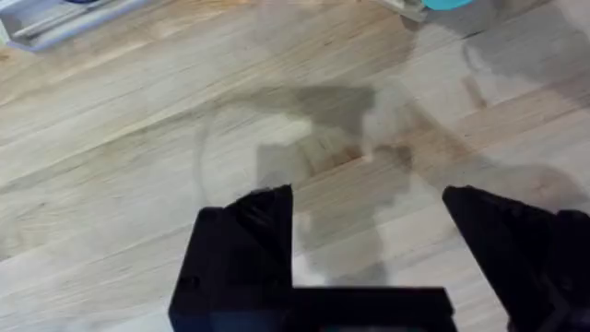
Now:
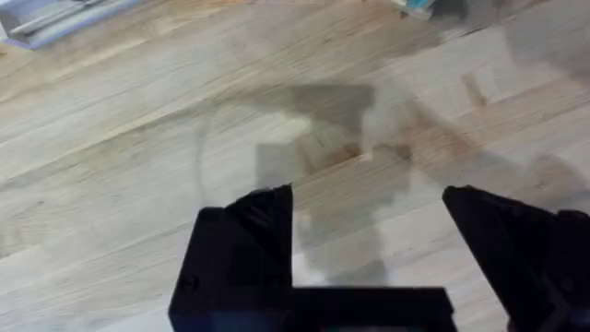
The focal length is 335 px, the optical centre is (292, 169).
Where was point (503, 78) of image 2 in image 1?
[504, 81]
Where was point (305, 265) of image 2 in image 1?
[306, 267]
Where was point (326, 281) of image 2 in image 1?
[327, 283]
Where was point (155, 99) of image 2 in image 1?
[156, 101]
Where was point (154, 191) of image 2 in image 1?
[155, 193]
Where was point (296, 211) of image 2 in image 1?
[296, 213]
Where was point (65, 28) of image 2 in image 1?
[68, 30]
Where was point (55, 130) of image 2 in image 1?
[57, 132]
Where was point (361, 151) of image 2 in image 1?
[362, 153]
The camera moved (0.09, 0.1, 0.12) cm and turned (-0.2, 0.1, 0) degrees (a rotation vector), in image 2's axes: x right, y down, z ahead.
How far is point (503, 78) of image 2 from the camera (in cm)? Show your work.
Match in image 1: (504, 81)
Lens distortion: small
Corrected for the turn = (504, 81) rotated by (0.2, -0.1, 0) degrees = (503, 80)
Parallax in y = 80 - 78 = 2 px, too small to triangulate
Estimated depth: about 41.4 cm
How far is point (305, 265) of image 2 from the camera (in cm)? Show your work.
Match in image 1: (306, 267)
Lens distortion: small
Corrected for the turn = (306, 267) rotated by (0.2, -0.1, 0) degrees = (305, 266)
Parallax in y = 266 - 265 = 1 px, too small to triangulate
Estimated depth: about 44.4 cm
